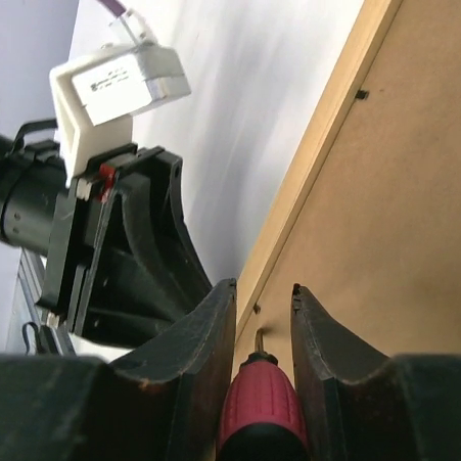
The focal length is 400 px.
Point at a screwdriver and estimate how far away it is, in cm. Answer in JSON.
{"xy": [263, 455], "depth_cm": 8.5}
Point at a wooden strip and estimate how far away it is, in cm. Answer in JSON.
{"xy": [363, 31], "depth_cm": 18.3}
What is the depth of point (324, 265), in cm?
20.4
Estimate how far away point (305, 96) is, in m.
0.225
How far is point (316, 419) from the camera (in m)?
0.076
